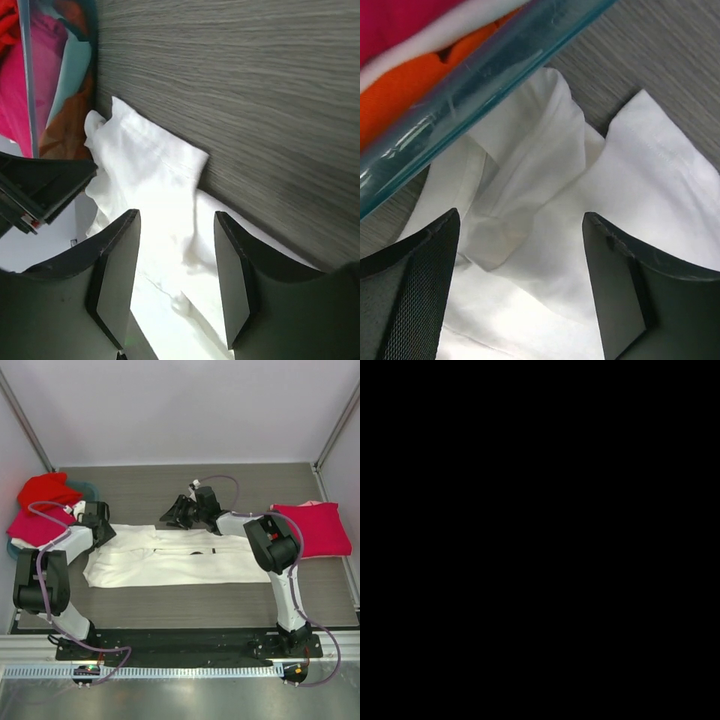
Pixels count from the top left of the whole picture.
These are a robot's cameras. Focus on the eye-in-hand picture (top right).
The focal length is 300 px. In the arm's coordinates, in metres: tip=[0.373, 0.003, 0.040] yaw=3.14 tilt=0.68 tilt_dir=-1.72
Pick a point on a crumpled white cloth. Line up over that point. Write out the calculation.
Crumpled white cloth: at (537, 187)
Where the gripper would land: (520, 209)
Gap right in the image: about 0.009 m
Gap up in the image: about 0.013 m
Image right, in the arm's axes = (cos(yaw), sin(yaw)) = (cos(3.14), sin(3.14)) = (-1.000, 0.002)
Image up, in the arm's axes = (-sin(yaw), cos(yaw)) = (-0.002, -1.000)
Move = gap right * image right + gap up * image up = 0.009 * (-1.000, 0.002) + 0.013 * (-0.002, -1.000) = (-0.009, -0.013) m
Target = tip + move = (0.373, 0.003) + (-0.009, -0.013) = (0.364, -0.010) m
Distance to move = sqrt((-0.009)^2 + (-0.013)^2) = 0.016 m
Lined up before the move (within 0.02 m)? 0.016 < 0.02, so yes
